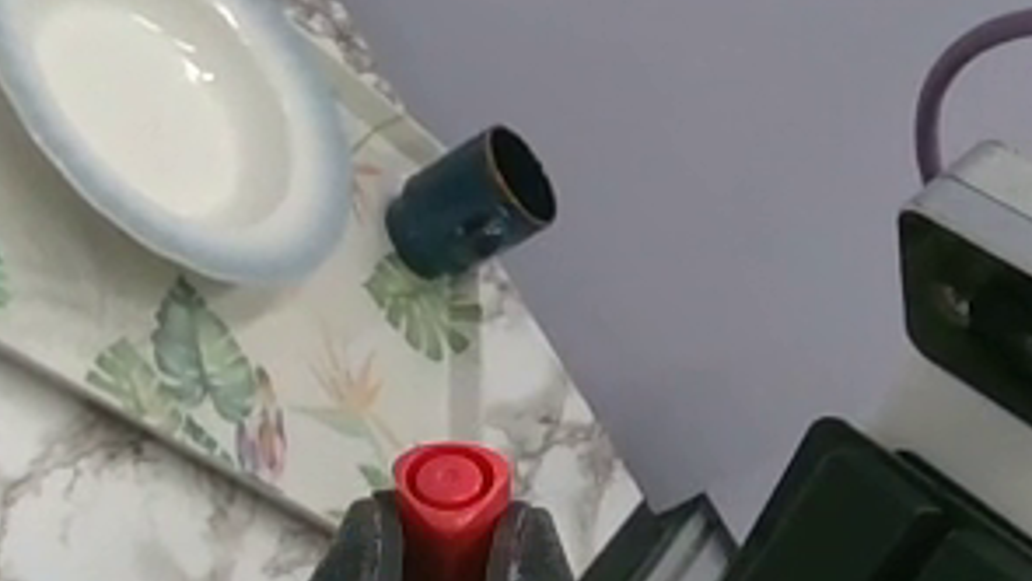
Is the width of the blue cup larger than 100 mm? No.
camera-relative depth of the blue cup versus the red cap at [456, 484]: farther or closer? Farther.
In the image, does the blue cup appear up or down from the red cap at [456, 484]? Up.
